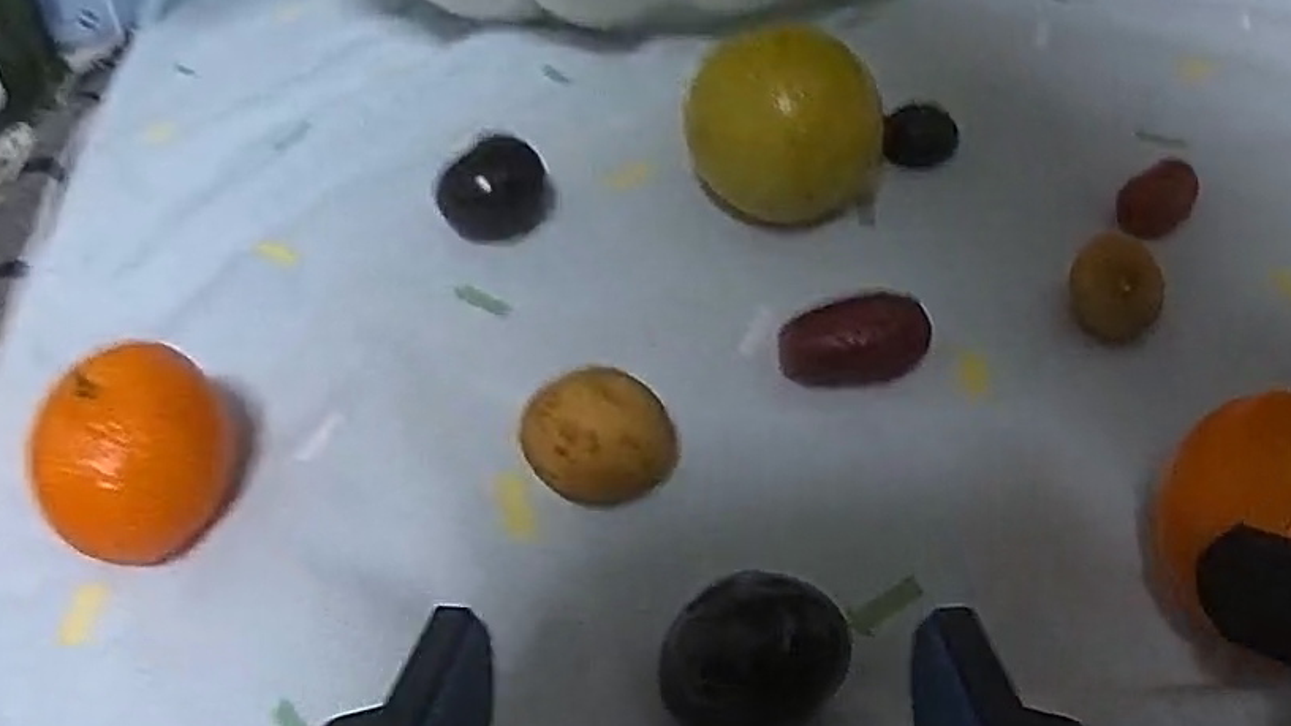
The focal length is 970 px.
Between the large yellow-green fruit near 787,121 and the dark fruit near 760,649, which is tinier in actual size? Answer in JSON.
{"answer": "dark fruit"}
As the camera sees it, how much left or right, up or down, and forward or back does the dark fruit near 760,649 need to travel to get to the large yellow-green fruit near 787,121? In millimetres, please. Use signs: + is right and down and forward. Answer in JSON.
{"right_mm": 11, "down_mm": -97, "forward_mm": 78}
